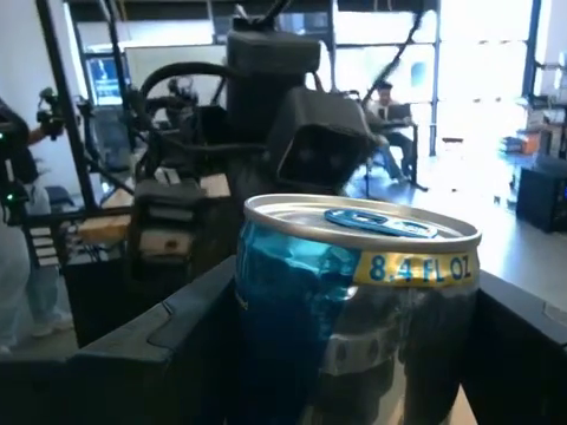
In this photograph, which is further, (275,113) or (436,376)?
(275,113)

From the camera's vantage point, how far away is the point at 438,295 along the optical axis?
0.070 m

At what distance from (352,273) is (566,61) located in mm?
4586

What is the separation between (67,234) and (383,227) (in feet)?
5.879

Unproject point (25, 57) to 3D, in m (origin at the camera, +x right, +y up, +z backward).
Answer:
(-2.054, 1.242, -3.215)

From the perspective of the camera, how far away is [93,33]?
3.584 metres

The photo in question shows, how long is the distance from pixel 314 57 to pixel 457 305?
0.208 metres

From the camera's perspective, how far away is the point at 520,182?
137.53 inches

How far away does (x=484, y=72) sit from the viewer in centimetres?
404.9

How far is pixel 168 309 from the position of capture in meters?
0.074

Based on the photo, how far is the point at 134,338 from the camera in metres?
0.064

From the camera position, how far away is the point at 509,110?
4.105 m

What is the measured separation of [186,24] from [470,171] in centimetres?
345.2

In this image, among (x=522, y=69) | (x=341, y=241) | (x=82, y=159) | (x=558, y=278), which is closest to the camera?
(x=341, y=241)

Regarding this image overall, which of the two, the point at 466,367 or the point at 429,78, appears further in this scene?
the point at 429,78

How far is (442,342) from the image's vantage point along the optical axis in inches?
2.83

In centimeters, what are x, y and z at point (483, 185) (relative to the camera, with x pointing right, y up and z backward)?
(223.2, 29.7, -412.8)

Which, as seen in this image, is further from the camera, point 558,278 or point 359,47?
point 359,47

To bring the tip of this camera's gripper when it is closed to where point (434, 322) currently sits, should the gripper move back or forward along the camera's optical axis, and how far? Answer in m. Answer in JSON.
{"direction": "back", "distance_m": 0.038}

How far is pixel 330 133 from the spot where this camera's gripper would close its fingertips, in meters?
0.112

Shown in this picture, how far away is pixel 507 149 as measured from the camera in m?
4.008

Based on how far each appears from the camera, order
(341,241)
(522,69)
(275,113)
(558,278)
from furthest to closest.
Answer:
(522,69) → (558,278) → (275,113) → (341,241)

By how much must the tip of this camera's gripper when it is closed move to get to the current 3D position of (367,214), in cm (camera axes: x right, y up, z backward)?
(0.3, 1.8, 1.2)

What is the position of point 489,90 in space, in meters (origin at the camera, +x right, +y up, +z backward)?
(2.290, 1.359, -4.093)

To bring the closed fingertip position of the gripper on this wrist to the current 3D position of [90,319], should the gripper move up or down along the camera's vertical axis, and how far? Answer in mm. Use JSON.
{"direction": "down", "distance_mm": 403}
